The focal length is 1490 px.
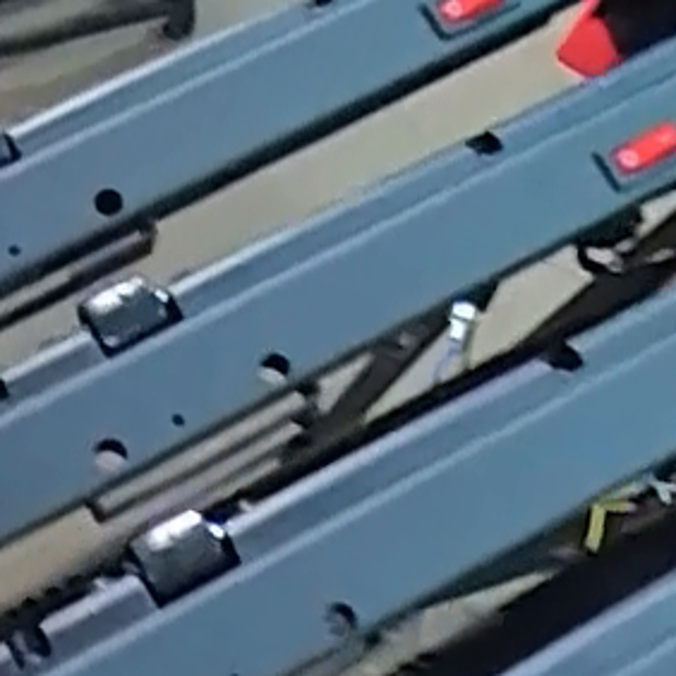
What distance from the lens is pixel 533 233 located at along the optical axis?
1.386 feet

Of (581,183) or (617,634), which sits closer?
(617,634)

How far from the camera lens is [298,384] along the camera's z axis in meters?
0.411

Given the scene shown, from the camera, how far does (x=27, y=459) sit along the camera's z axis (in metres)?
0.388

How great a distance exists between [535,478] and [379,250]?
0.076 meters

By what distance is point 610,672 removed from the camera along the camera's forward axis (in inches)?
14.44

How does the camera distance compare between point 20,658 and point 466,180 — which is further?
point 466,180

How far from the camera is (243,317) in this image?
40.2 centimetres

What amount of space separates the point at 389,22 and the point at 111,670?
0.211 metres

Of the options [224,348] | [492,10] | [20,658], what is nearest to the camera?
[20,658]

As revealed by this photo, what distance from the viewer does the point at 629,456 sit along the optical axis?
400mm

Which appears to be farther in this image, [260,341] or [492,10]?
[492,10]

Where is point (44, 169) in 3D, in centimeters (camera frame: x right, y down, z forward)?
(-8.4, -4.8, 42.2)

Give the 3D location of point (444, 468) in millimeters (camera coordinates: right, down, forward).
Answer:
(28, 34, 389)

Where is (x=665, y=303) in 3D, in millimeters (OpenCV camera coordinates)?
(90, -10, 415)

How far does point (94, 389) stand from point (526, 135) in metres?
0.147

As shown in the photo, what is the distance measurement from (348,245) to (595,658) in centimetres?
12.8

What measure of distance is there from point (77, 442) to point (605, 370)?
0.142 meters

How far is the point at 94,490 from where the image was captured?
0.392 metres

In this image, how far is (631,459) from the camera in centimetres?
40.1

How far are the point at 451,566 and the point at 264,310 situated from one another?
85 mm

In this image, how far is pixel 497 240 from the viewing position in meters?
0.415

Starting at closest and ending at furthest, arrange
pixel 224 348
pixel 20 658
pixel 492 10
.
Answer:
pixel 20 658, pixel 224 348, pixel 492 10
